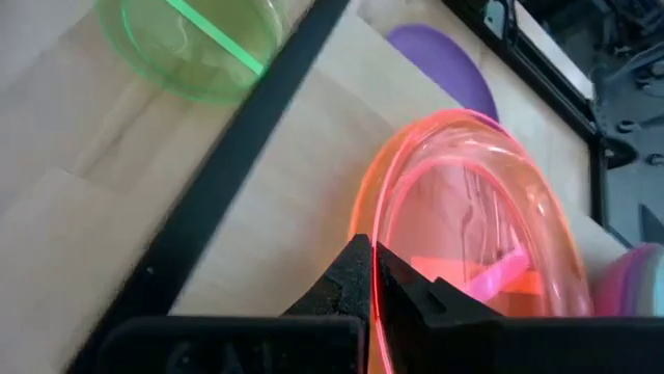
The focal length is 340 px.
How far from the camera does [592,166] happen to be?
577 millimetres

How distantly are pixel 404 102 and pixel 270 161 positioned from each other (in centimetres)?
7.6

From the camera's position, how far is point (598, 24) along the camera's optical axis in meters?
2.909

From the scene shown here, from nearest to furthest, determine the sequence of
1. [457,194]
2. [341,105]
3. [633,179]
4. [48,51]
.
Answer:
1. [341,105]
2. [457,194]
3. [48,51]
4. [633,179]

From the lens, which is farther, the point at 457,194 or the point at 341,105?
the point at 457,194

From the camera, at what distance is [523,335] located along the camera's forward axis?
0.035 m

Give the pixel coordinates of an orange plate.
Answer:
[360,212]

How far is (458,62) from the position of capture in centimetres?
43.0

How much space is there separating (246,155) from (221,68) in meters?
0.227

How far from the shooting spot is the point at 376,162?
0.139 m

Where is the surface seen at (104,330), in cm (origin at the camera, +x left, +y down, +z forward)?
(4.2, 2.6, 6.1)

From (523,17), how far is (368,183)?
0.641 m

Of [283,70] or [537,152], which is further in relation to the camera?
[537,152]

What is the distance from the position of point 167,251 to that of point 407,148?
0.100 metres

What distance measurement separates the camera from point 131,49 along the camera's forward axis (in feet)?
0.804

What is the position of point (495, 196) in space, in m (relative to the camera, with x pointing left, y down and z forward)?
(-0.086, 0.004, 0.177)

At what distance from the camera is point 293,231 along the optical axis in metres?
0.114

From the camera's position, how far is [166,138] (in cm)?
24.2
